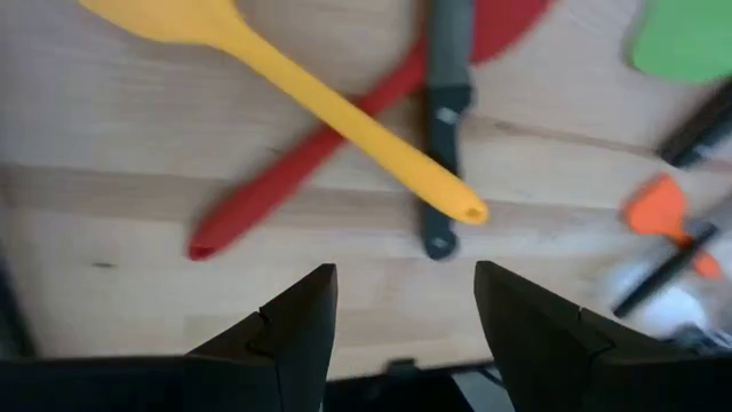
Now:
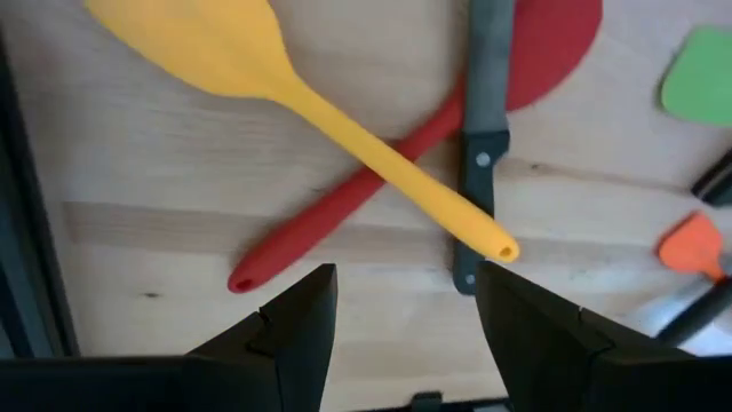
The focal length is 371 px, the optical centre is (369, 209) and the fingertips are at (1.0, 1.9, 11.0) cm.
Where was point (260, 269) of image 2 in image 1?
[218, 236]
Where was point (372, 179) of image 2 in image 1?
[332, 137]
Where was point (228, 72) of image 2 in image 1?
[164, 15]
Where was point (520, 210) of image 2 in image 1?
[488, 171]
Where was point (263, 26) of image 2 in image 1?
out of view
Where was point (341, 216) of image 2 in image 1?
[302, 178]
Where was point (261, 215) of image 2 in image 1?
[216, 178]
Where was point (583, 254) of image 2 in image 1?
[552, 218]
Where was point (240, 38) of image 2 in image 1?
out of view
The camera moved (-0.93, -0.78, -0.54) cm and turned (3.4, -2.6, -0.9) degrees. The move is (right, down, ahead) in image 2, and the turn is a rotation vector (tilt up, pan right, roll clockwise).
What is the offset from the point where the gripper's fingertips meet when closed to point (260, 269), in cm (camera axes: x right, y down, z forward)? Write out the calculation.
In image 1: (218, 236)
Lens distortion: small
Without the rotation = (218, 236) rotated by (-3.4, 2.6, 0.9) degrees = (236, 255)
Parallax in x = 236 - 260 = -24 px
Pixels from centre = 236 - 369 = -133 px
Depth = (focal length · move right - pixels from centre · move ahead) / parallax = (371 · (-0.93) - (-133) · (-0.54)) / (-24) = (-345.03 - 71.82) / (-24) = -416.85 / (-24) = 17.4 cm
Right of the camera = (x - centre x) · depth / focal length = (260 - 369) · 17.4 / 371 = -5.1 cm
Down from the camera = (y - centre y) · depth / focal length = (269 - 209) · 17.4 / 371 = 2.8 cm
Offset = (right, down, depth) - fingertips = (-5.1, 2.8, 17.4) - (1.0, 1.9, 11.0) = (-6.1, 0.9, 6.4) cm
Between the fingers? no
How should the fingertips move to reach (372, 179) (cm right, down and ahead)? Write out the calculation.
In image 1: (332, 137)
Lens distortion: small
Without the rotation = (332, 137) rotated by (-3.4, 2.6, 0.9) degrees = (350, 159)
Parallax in x = 350 - 372 = -22 px
Pixels from centre = 350 - 369 = -19 px
Depth = (focal length · move right - pixels from centre · move ahead) / parallax = (371 · (-0.93) - (-19) · (-0.54)) / (-22) = (-345.03 - 10.26) / (-22) = -355.29 / (-22) = 16.1 cm
Right of the camera = (x - centre x) · depth / focal length = (372 - 369) · 16.1 / 371 = 0.1 cm
Down from the camera = (y - centre y) · depth / focal length = (179 - 209) · 16.1 / 371 = -1.3 cm
Offset = (right, down, depth) - fingertips = (0.1, -1.3, 16.1) - (1.0, 1.9, 11.0) = (-0.9, -3.2, 5.1) cm
Between the fingers? no
